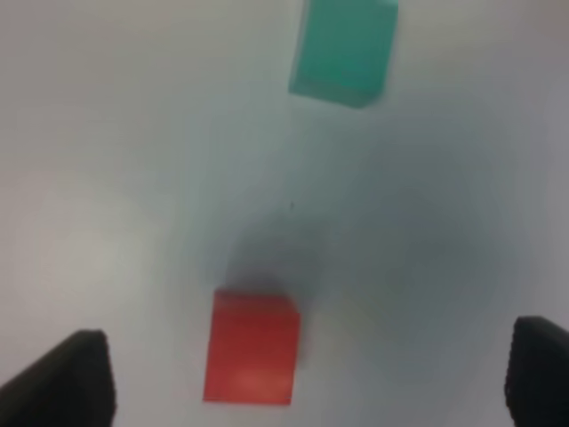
Which ways, and how much each, should the gripper shift so its fingertips land on the teal cube seen at (345, 52)?
A. left: 1.1 inches; up: 1.8 inches; forward: 6.1 inches
B. left: 1.1 inches; down: 1.8 inches; forward: 6.1 inches
C. right: 1.1 inches; down: 1.8 inches; forward: 6.1 inches
D. right: 1.1 inches; up: 1.8 inches; forward: 6.1 inches
D

The distance from the gripper fingertips to the red cube seen at (252, 346) is what?
A. 9.0 inches
B. 1.6 inches
C. 2.8 inches
D. 5.0 inches
D

